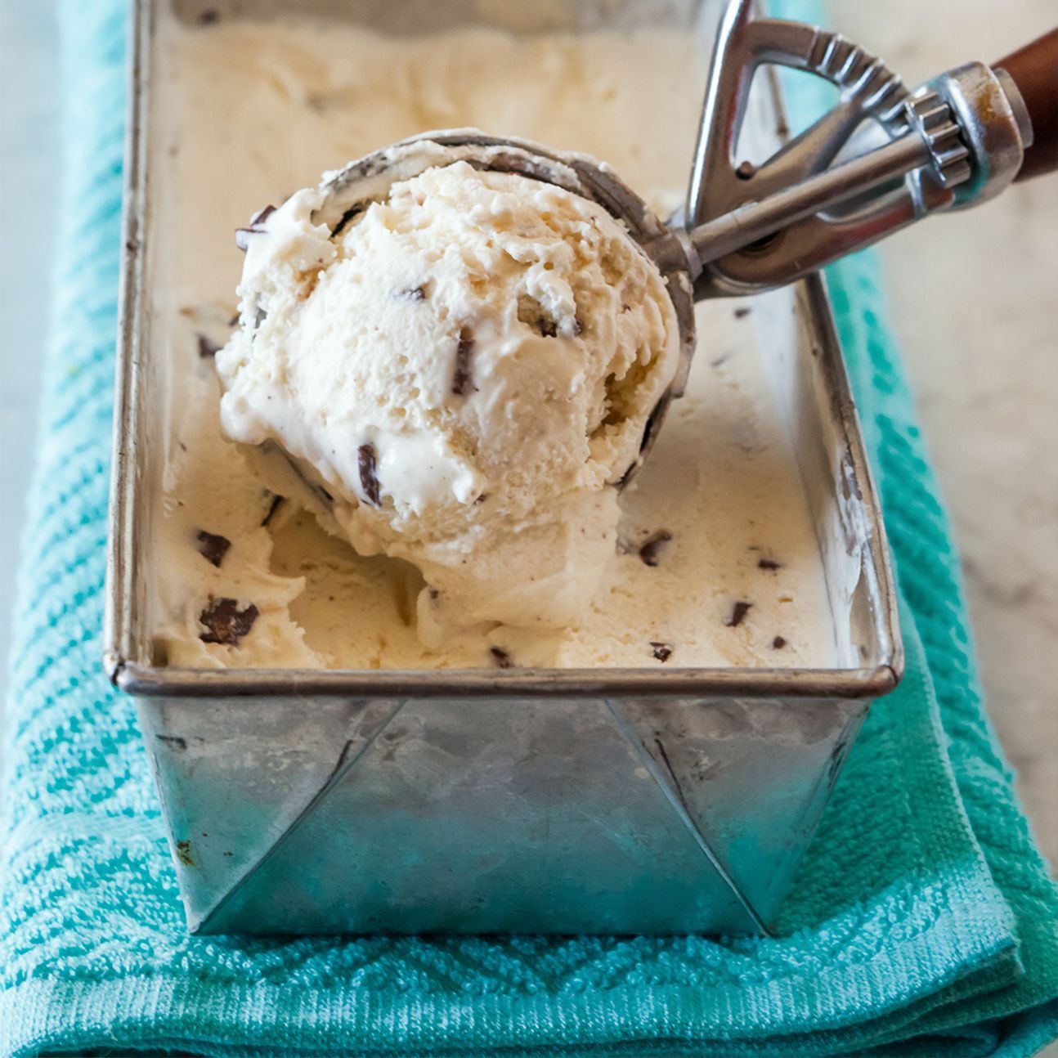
**The ice cream scoop at pixel x=453, y=371 width, in millimetres?**
58 mm

